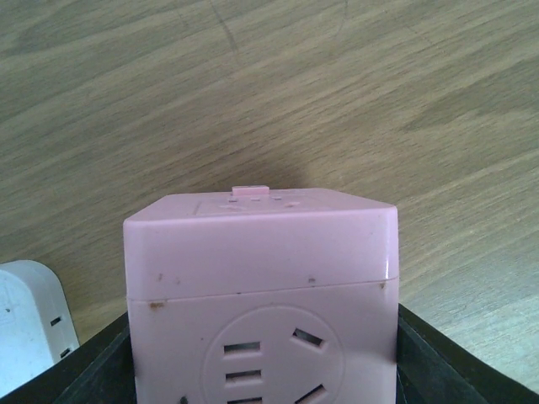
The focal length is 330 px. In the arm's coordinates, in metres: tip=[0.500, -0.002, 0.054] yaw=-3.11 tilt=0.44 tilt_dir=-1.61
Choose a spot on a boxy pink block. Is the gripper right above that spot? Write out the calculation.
Boxy pink block: pixel (263, 290)
Spot straight below the gripper: (270, 324)
Offset right in the picture ≈ -0.001 m
Offset up in the picture ≈ 0.016 m
Picture right, in the arm's axes = (cos(yaw), sin(yaw)) = (cos(-3.11), sin(-3.11)) = (-1.000, -0.032)
Picture up, in the arm's axes = (-sin(yaw), cos(yaw)) = (0.032, -1.000)
Move = offset right · picture right + offset up · picture up = -0.001 · (-1.000, -0.032) + 0.016 · (0.032, -1.000) = (0.002, -0.016) m
New position = tip + move = (0.500, -0.002) + (0.002, -0.016) = (0.502, -0.018) m
Length of the move = √(0.002² + (-0.016)²) = 0.016 m
Lined up (within 0.02 m)? 0.016 < 0.02, so yes
